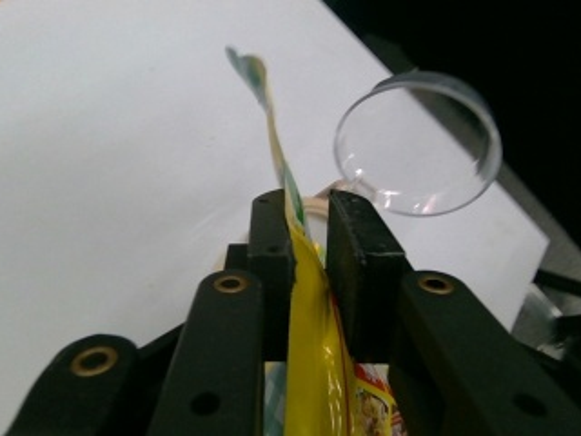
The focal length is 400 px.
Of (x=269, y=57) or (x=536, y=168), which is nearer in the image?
(x=269, y=57)

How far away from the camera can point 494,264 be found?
16.35 inches

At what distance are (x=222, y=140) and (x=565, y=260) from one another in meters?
1.608

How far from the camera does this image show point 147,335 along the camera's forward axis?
25.6 cm

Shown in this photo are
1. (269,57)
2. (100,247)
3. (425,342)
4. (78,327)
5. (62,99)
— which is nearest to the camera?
(425,342)

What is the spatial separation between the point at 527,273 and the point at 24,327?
0.459m

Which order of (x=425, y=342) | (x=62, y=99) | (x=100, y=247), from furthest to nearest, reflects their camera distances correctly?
(x=62, y=99)
(x=100, y=247)
(x=425, y=342)

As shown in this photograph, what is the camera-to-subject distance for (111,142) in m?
0.288

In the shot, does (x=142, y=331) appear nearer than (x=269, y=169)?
Yes

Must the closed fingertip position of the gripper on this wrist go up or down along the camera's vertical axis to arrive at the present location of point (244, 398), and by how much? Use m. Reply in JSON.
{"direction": "down", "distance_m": 0.021}

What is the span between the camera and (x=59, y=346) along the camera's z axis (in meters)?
0.233

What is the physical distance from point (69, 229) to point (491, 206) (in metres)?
0.410

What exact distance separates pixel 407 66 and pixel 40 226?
1.230 meters

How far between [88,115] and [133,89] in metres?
0.043

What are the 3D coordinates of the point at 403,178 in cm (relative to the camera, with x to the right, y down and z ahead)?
(6.4, -2.2, 22.6)

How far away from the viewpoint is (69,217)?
25.9cm

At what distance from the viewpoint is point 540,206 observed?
56.25 inches

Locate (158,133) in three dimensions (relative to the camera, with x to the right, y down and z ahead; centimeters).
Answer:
(-10.4, -6.7, 30.7)

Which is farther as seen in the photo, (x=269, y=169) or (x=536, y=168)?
(x=536, y=168)

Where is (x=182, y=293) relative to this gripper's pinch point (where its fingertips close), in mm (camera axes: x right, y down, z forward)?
(-80, 51, 162)

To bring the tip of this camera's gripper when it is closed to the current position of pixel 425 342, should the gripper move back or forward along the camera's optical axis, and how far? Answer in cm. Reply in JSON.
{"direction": "back", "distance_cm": 4.8}

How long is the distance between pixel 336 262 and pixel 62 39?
0.316 meters

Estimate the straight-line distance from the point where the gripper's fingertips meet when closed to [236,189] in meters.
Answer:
0.214

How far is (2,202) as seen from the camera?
0.244 m

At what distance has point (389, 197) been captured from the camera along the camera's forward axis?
0.757 feet

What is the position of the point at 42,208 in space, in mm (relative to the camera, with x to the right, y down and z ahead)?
(-166, -7, 253)

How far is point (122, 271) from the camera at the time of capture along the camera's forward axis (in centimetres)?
26.2
